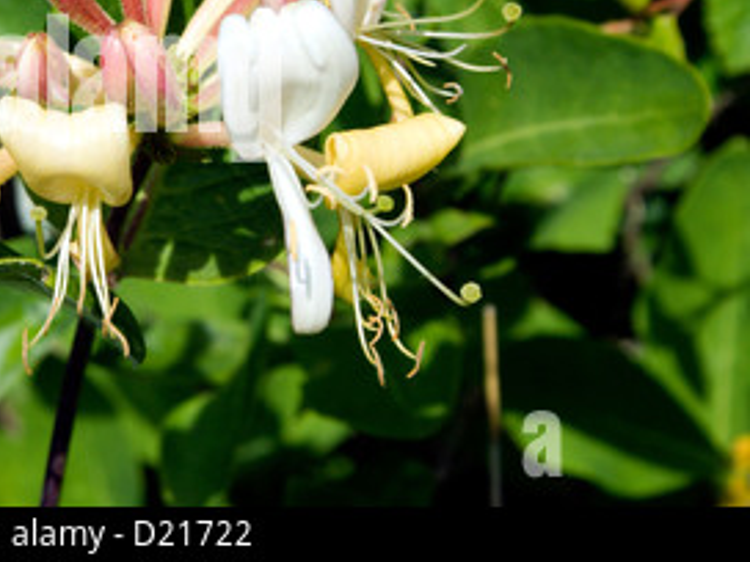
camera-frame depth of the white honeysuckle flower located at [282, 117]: 5.5 inches.
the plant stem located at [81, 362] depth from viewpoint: 6.3 inches.
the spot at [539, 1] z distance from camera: 8.7 inches.
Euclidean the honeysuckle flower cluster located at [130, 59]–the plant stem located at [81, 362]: 1.3 inches.
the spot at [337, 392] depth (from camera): 7.2 inches.
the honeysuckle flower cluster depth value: 5.4 inches.
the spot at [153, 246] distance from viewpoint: 6.3 inches.
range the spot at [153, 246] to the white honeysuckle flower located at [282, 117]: 1.0 inches.
